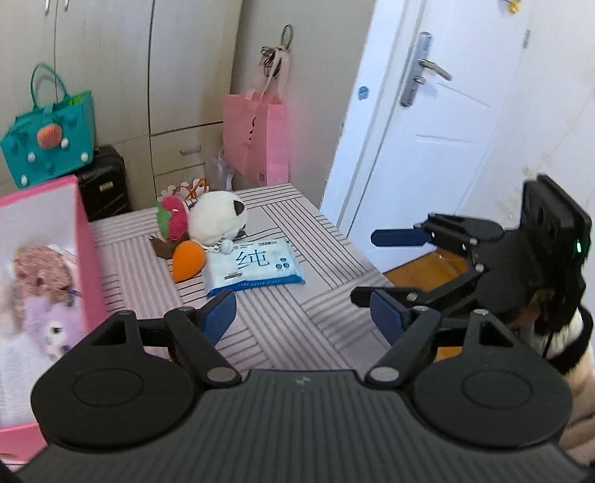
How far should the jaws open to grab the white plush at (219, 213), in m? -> 0.077 m
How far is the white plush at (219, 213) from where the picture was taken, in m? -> Roughly 0.341 m from the viewpoint.
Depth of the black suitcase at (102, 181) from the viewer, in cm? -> Somewhere near 69.6 cm.
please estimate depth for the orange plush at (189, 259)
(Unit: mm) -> Maybe 314 mm.
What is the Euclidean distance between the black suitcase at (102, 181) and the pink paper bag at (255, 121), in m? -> ~0.521 m
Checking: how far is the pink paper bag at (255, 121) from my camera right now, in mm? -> The depth is 784 mm.
